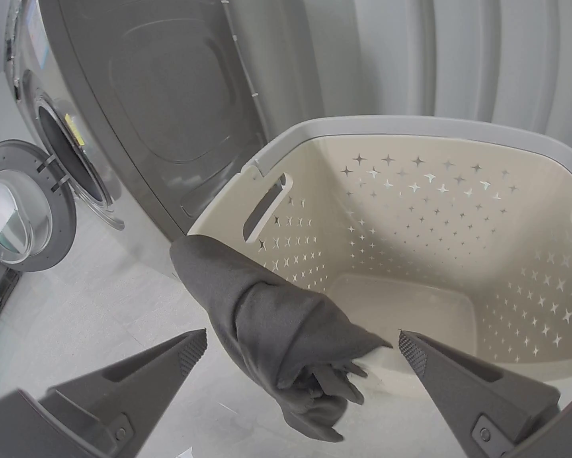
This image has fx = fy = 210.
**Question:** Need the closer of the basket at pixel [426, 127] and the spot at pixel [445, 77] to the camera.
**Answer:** That would be the basket at pixel [426, 127].

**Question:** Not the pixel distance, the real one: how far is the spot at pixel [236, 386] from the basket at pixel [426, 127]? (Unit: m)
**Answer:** roughly 0.558 meters

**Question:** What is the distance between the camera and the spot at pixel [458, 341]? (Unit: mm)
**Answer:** The depth is 293 millimeters.

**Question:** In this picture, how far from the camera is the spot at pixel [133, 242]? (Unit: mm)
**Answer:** The spot at pixel [133, 242] sits about 516 millimeters away.

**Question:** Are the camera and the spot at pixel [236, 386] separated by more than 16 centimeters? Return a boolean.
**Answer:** True

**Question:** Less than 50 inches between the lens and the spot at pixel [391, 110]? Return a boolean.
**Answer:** True

